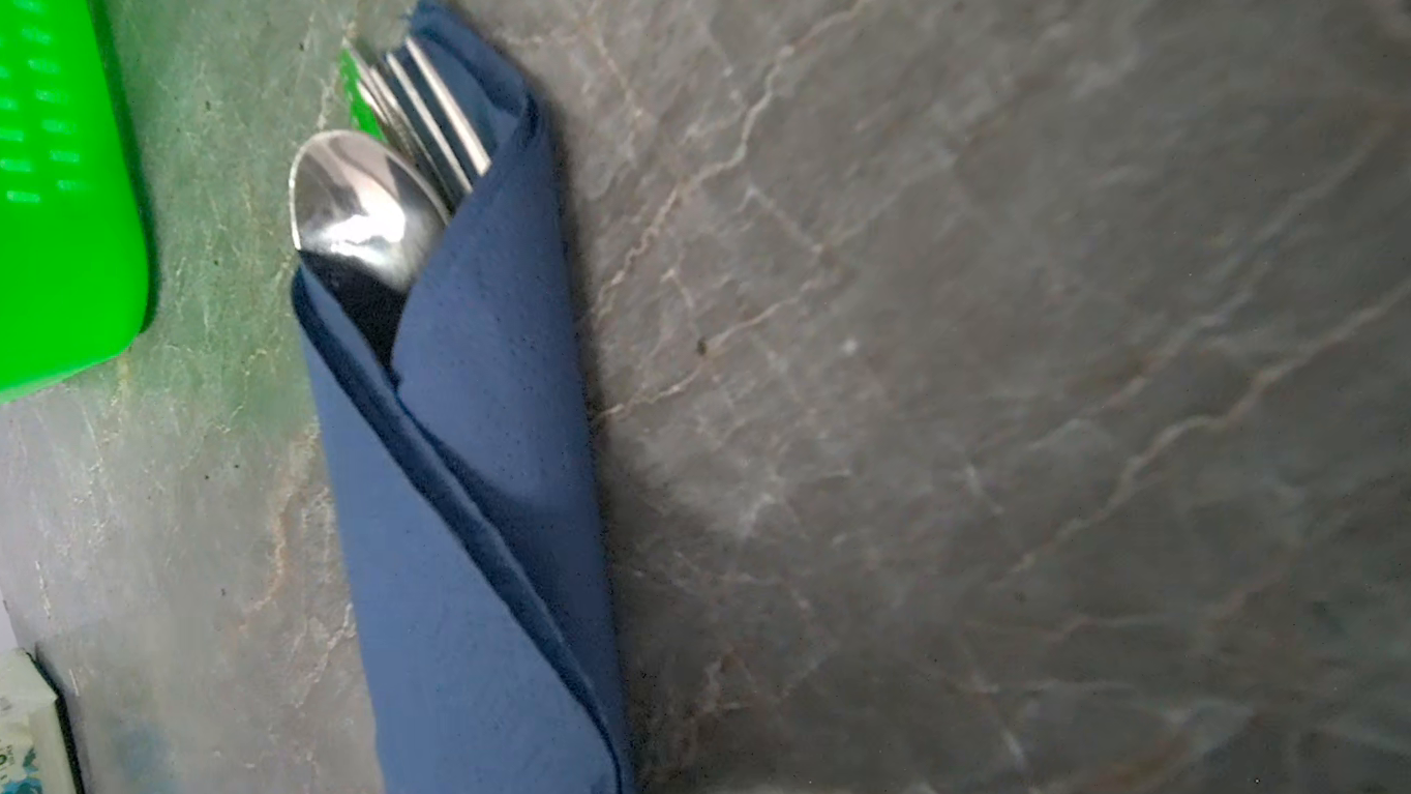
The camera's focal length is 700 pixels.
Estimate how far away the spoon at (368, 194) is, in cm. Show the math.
Actual size ≈ 2.0 cm
Edges: (340, 262), (389, 147)
Size in pixels = sqrt((389 - 340)^2 + (262 - 147)^2) = 125 px
Distance from the camera = focal length * actual size / size in pixels = 700 * 2.0 / 125 = 11.2 cm
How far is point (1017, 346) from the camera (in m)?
0.075
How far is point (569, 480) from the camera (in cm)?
10.8
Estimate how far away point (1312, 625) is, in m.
0.065
